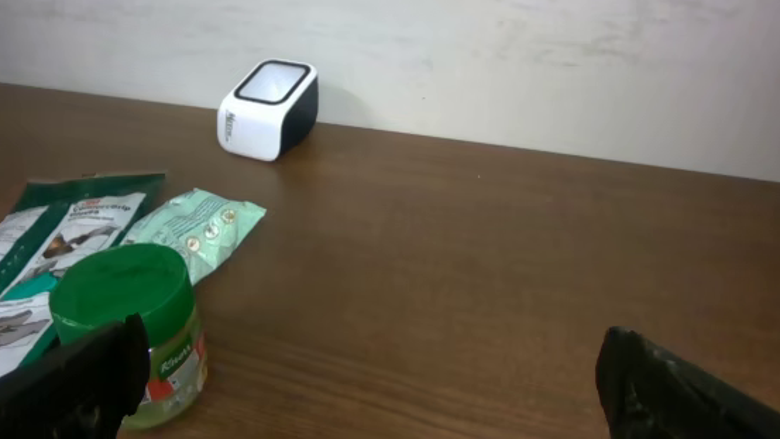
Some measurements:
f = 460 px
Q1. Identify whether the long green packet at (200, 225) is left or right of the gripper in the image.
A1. My answer: left.

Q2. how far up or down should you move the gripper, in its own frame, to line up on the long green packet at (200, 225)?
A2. Move 10.5 cm down.

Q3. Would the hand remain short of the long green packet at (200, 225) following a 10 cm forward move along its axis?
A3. yep

